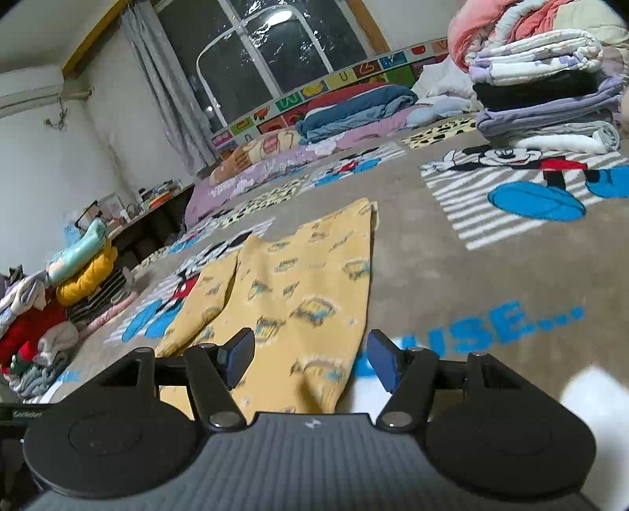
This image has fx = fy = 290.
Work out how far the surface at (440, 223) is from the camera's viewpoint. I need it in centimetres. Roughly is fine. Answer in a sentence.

From where the picture was taken, the surface at (440, 223) is about 28 centimetres away.

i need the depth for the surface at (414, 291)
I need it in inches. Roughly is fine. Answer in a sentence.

The z-distance from the camera to the surface at (414, 291) is 8 inches.

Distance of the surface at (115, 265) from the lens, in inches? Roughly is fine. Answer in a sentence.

In camera coordinates, the surface at (115, 265) has a depth of 24 inches.

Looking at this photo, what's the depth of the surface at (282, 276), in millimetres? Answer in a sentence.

From the lens, the surface at (282, 276) is about 333 millimetres away.

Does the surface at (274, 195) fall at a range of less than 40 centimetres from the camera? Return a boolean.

False

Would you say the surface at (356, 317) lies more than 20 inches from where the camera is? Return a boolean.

False

